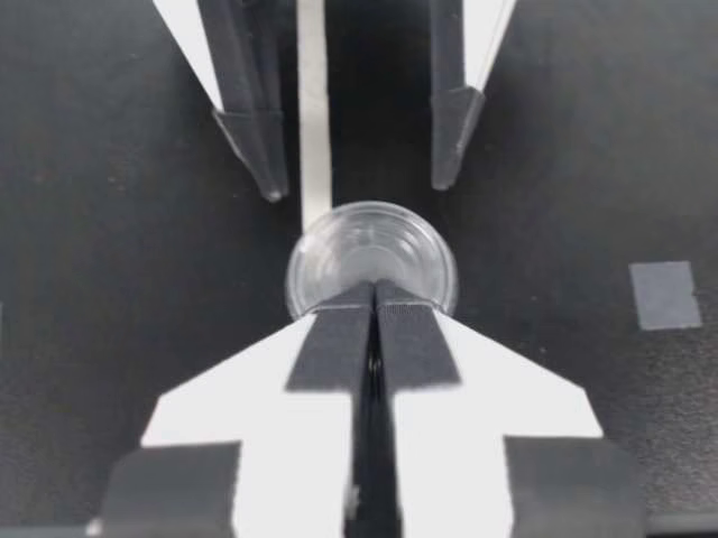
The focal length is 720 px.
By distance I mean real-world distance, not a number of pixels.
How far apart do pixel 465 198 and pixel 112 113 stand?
0.119 meters

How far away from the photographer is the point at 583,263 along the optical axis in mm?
217

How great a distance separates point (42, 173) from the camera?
23.1 cm

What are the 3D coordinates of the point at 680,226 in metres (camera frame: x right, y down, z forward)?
(0.092, -0.012, 0.220)

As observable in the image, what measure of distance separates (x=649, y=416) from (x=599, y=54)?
119 millimetres

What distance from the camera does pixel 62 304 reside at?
0.715 ft

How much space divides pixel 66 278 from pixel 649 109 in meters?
0.192

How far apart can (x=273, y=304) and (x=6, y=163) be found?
10.1 cm

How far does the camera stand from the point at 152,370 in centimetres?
21.1

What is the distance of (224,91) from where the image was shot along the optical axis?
178 mm

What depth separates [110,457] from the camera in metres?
0.204

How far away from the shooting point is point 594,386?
0.678 ft

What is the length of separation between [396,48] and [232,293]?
98 mm

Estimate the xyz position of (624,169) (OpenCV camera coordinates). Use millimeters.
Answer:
(77, -30, 226)

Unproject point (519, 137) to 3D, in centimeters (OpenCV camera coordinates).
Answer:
(4.4, -4.1, 23.0)

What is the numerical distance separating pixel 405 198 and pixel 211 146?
0.214 ft

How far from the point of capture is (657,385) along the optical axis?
20.6 cm

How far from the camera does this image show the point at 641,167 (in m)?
0.226
